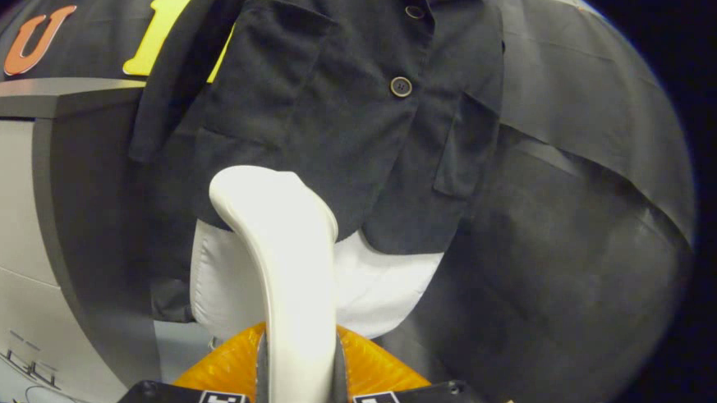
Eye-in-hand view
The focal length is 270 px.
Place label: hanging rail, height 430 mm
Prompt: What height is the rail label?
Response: 430 mm

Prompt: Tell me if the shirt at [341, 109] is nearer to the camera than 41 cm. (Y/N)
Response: Y

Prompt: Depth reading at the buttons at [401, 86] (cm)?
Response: 23.4 cm

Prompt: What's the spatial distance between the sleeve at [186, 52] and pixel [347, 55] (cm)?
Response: 15.9 cm

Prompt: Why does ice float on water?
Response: Ice is less dense than liquid water.

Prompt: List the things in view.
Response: dark jacket, white cloth, white handled object, gripper, letters, grey machine

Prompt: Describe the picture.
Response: A gripper with orange fingers holds a curved white object in front of a dark buttoned jacket with white fabric showing below it.

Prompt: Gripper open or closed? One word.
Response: Closed

